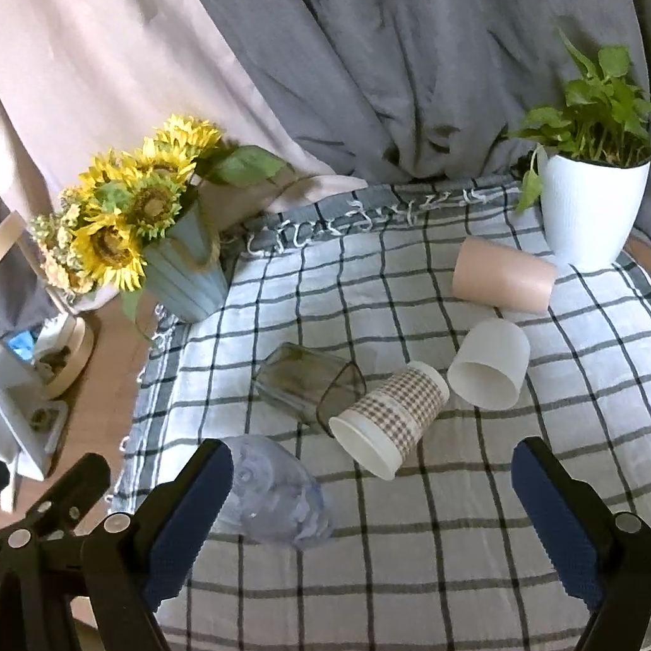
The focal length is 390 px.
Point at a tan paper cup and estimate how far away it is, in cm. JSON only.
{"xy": [381, 427], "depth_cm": 29.2}
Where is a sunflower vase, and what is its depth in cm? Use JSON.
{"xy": [184, 276], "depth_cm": 45.9}
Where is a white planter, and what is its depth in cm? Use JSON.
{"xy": [588, 203], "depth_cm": 35.1}
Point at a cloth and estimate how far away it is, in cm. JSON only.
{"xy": [434, 590], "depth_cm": 25.3}
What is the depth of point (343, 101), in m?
0.430
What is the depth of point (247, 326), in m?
0.493
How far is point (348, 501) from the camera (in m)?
0.320
